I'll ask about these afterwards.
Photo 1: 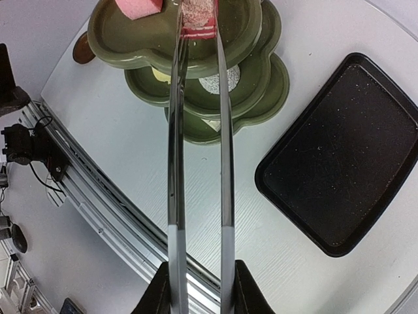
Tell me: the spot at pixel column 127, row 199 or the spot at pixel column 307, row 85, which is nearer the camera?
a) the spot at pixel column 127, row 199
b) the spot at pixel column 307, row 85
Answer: b)
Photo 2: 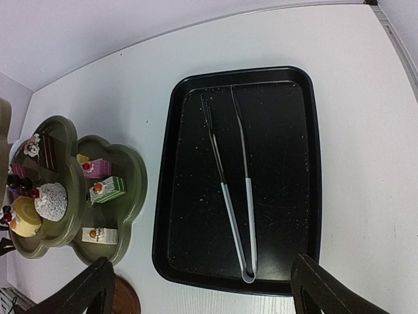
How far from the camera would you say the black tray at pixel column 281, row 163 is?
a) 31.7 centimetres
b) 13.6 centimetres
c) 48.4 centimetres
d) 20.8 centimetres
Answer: a)
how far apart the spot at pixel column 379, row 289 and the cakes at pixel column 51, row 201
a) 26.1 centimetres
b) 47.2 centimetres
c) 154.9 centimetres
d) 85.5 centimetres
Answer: b)
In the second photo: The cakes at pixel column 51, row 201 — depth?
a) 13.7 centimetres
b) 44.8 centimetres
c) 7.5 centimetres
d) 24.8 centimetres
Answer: d)
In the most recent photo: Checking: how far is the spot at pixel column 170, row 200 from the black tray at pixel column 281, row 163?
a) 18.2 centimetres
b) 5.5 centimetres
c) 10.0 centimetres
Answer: a)
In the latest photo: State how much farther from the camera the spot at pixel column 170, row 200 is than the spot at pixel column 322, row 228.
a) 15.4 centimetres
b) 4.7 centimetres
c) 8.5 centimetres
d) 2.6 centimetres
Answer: c)
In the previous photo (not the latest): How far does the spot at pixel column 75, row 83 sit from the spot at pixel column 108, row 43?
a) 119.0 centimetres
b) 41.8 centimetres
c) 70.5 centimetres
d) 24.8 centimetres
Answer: b)
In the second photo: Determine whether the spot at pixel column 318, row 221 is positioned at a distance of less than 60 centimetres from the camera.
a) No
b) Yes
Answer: b)
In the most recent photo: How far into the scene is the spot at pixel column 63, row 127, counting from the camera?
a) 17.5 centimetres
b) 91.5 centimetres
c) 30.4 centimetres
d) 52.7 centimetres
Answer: c)
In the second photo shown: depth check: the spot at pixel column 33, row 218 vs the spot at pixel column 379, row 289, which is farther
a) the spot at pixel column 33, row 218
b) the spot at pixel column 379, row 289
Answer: a)
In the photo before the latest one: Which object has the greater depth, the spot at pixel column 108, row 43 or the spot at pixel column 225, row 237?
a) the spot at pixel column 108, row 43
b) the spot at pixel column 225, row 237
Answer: a)
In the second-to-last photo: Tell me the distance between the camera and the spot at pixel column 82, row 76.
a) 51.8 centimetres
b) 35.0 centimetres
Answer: a)
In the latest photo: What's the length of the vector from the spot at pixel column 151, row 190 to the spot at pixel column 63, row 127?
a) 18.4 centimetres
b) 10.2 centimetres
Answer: a)
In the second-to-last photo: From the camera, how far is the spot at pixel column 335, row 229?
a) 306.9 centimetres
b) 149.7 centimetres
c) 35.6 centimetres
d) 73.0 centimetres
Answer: c)
